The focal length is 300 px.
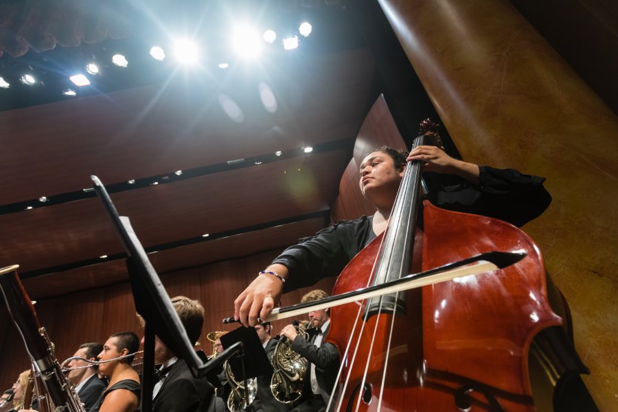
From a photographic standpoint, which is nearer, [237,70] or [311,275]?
[311,275]

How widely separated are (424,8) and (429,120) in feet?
2.71

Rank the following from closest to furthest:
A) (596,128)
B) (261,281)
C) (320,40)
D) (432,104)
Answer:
1. (261,281)
2. (596,128)
3. (432,104)
4. (320,40)

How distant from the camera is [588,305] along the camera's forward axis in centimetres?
100

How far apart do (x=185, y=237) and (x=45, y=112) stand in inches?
141

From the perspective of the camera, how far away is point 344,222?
156cm

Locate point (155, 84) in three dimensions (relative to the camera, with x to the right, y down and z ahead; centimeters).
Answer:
(-167, -132, 322)

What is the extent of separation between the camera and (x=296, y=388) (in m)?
2.50

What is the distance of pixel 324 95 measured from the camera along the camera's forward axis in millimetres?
3820

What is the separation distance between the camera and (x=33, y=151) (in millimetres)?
3631

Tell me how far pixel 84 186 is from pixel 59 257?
272 cm

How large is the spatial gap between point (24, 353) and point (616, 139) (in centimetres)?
1078

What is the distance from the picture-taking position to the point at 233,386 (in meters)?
2.77

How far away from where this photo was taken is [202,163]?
4.52m

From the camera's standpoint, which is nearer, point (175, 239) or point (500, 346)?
point (500, 346)

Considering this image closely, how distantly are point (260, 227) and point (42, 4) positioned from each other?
15.6 ft

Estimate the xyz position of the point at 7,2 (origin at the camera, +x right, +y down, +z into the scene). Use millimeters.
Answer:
(-2593, -1749, 2543)

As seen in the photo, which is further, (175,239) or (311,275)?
(175,239)

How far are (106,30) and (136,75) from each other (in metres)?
0.45

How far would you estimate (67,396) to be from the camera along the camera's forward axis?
1.25m

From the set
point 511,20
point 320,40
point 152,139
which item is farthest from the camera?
point 152,139

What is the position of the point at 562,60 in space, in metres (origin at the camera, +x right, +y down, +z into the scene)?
(1.22, -0.70, 1.43)

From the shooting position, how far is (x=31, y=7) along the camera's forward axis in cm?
257
